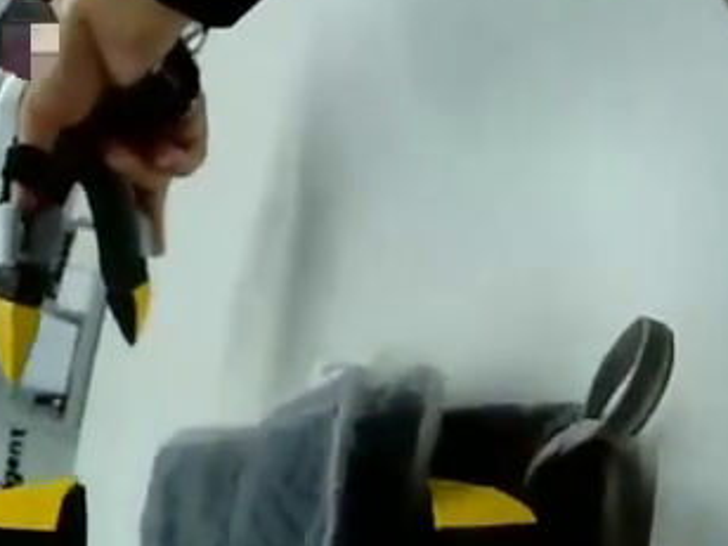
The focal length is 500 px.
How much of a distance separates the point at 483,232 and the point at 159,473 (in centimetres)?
28.7

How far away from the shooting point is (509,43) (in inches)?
7.09

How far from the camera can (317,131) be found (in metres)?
0.315

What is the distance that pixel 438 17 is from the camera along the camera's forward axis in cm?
22.7

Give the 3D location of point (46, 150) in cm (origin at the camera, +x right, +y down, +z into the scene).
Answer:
(-16.6, -6.7, 22.1)

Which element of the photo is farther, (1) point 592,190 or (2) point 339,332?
(2) point 339,332

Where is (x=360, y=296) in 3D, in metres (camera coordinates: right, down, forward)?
(-0.001, 0.011, 0.225)

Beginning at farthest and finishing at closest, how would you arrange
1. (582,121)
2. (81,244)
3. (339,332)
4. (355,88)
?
1. (81,244)
2. (355,88)
3. (339,332)
4. (582,121)

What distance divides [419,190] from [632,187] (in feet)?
0.331

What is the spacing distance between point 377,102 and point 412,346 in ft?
0.453

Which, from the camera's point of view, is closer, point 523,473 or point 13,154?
point 523,473

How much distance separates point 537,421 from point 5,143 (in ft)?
0.990

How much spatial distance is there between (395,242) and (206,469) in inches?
6.47

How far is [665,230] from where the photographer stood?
114 millimetres

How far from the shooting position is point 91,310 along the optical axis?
2.146 meters

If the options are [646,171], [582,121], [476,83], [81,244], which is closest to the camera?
[646,171]

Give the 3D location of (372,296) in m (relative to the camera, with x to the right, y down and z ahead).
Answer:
(0.004, 0.010, 0.218)

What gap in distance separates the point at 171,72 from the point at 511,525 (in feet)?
0.798

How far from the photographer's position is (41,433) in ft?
7.009

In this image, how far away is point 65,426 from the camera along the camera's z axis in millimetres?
1773

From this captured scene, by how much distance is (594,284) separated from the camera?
0.129m

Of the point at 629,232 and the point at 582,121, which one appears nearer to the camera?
the point at 629,232

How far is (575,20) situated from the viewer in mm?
152
